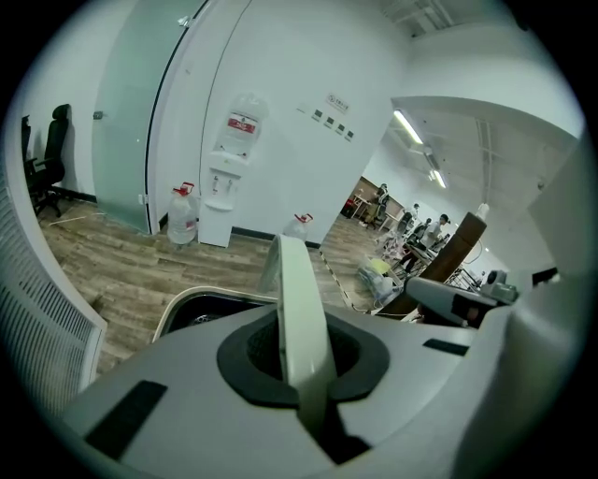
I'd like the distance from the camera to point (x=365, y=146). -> Roughly 4.1 ft.
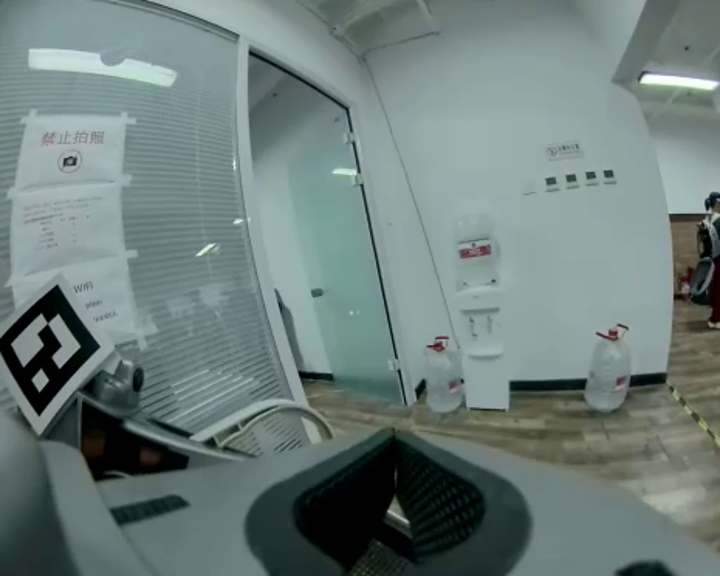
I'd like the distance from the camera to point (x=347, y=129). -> Roughly 5.1 ft.
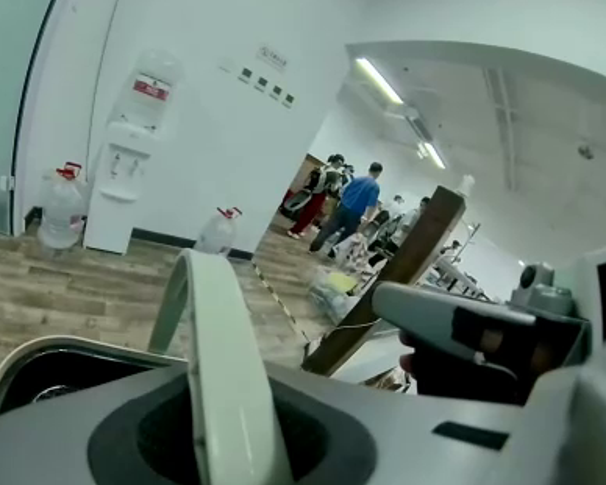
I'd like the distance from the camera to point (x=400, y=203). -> Roughly 18.2 ft.
